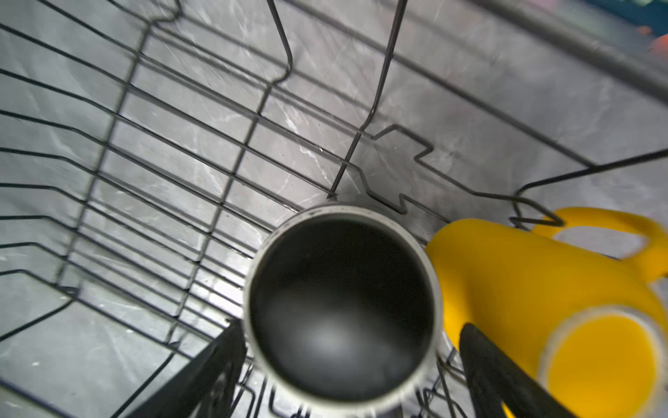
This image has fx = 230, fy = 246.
If the black mug near (341, 304) slid into the tipped yellow mug near (524, 282), which way would the tipped yellow mug near (524, 282) get knocked from the camera's view, right or left? Right.
Which way should the gripper move sideways to bump into the tipped yellow mug near (524, 282), right or left, from the camera's view? Right.
